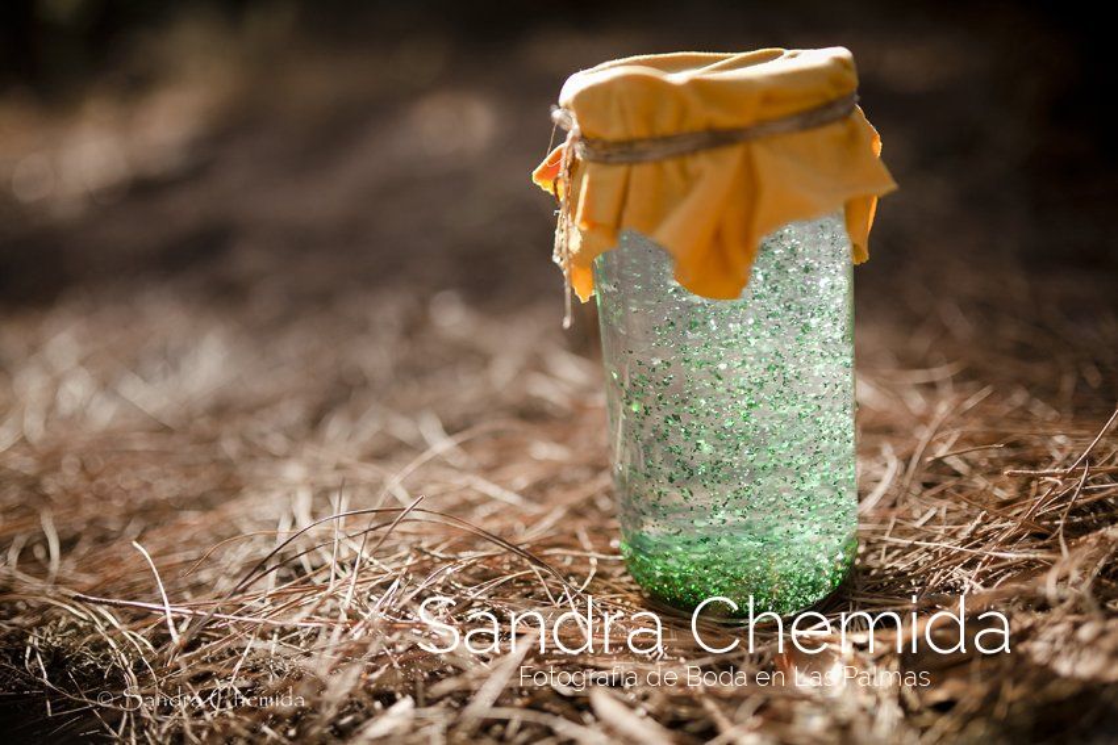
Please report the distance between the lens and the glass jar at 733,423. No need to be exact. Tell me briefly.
355 mm from the camera.

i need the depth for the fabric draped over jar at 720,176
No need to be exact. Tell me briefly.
318 mm.

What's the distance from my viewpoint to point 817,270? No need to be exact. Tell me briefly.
347 mm or so.

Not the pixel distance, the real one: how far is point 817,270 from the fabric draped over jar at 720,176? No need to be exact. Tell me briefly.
Close to 47 mm.

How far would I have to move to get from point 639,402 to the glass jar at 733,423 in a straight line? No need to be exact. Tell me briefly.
approx 28 mm

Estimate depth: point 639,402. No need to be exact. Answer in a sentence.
Its depth is about 365 mm.

